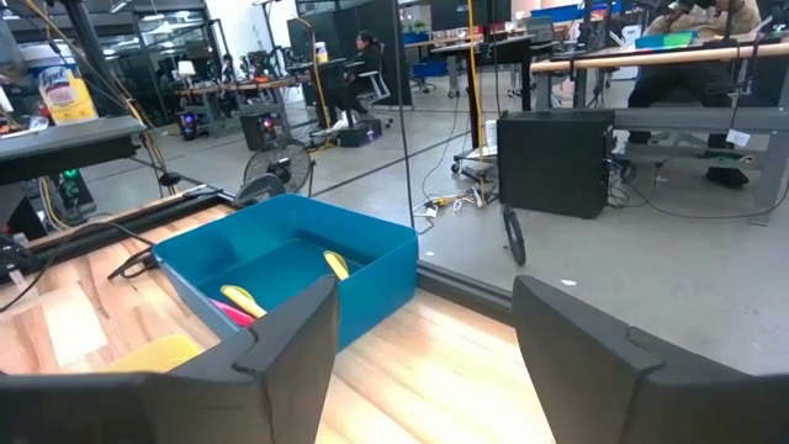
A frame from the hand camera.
Operator: How far in front of the end effector tip, along its axis, is the yellow marker at [234, 291]?
A) 26.8cm
B) 16.4cm
Robot: A) 26.8cm
Operator: sideways offset the yellow marker at [234, 291] vs gripper
A) 17.3cm to the right
B) 17.3cm to the left
Robot: B) 17.3cm to the left
